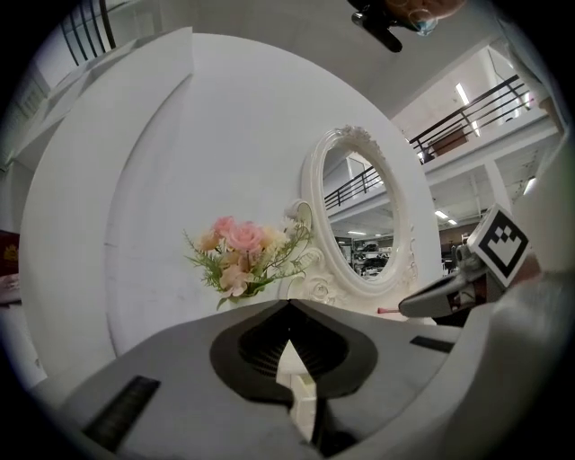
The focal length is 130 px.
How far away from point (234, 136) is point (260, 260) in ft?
1.347

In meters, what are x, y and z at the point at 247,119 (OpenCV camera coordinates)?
(-0.141, -0.391, 0.394)

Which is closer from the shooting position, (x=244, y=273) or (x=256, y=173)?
(x=244, y=273)

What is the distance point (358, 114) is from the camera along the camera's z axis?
634mm

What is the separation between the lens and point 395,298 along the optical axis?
1.389ft

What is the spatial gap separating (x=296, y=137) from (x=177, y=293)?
606mm

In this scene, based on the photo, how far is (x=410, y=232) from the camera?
1.699ft

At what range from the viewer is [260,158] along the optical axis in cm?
38.4

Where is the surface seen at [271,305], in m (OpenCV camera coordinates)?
(-0.012, 0.060, 0.099)

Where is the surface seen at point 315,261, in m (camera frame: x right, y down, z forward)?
(0.073, 0.083, 0.340)

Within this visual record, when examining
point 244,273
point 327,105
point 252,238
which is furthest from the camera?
point 327,105

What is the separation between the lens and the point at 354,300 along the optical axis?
36.4cm

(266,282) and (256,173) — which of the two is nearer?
(266,282)

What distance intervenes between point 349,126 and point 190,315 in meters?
0.862

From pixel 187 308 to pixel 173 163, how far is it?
39.4 cm

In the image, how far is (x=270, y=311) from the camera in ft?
0.287

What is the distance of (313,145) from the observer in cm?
43.9

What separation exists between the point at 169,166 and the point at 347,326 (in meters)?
0.496

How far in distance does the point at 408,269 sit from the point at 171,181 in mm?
931

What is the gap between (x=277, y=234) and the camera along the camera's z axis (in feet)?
0.595

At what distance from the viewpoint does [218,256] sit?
0.199 m

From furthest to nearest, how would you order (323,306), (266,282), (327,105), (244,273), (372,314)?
(327,105) > (372,314) > (266,282) > (244,273) > (323,306)

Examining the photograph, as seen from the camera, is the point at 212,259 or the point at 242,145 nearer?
the point at 212,259
